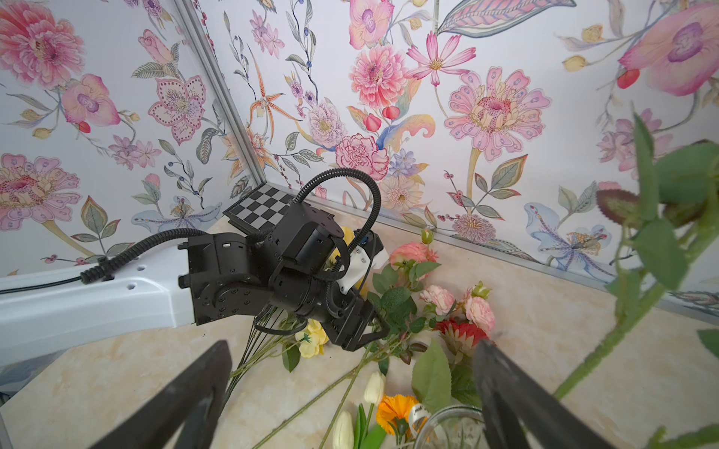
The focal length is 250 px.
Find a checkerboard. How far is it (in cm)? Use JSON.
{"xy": [258, 211], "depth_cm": 74.5}
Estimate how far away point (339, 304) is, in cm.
30.9
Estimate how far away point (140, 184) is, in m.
0.647
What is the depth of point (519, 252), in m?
0.560
